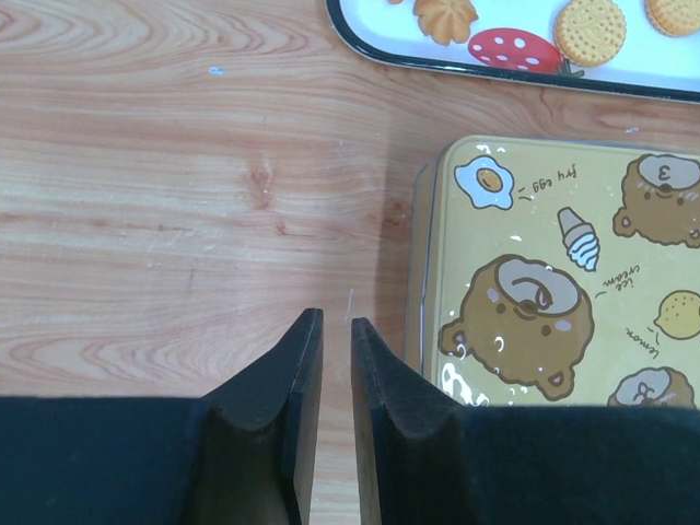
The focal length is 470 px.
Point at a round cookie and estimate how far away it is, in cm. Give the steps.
Position in the image: (579, 41)
Opposite edges: (555, 33), (626, 33)
Size in pixels = 626 - 555 = 71 px
Real size ≈ 5.0 cm
Distance = focal length * real size / size in pixels = 470 * 5.0 / 71 = 33.1 cm
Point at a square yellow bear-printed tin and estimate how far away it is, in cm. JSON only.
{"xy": [572, 308], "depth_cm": 26.1}
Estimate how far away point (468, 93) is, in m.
0.322
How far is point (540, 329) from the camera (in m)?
0.258
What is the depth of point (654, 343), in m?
0.265
